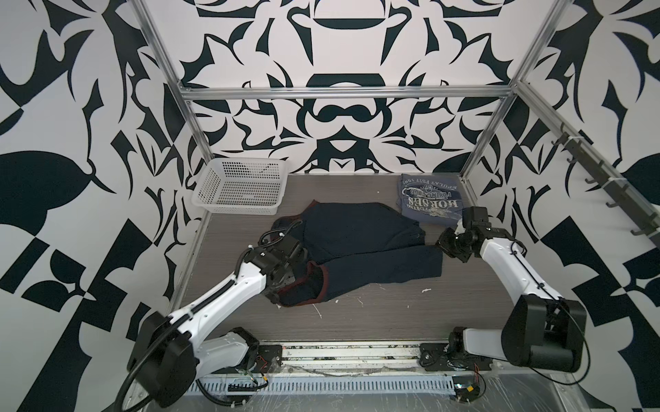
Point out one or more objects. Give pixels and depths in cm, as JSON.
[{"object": "white plastic laundry basket", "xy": [233, 185], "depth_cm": 118.8}]
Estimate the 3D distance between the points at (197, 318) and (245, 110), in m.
0.814
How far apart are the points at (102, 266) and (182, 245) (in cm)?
35.0
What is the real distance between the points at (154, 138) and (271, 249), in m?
0.555
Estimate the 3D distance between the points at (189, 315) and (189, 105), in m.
0.842
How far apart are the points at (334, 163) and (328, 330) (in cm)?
71.7
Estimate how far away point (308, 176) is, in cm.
127.3
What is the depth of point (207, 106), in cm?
101.4
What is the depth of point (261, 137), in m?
1.134
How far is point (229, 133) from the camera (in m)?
1.102
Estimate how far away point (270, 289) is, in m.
0.725
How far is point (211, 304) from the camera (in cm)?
46.5
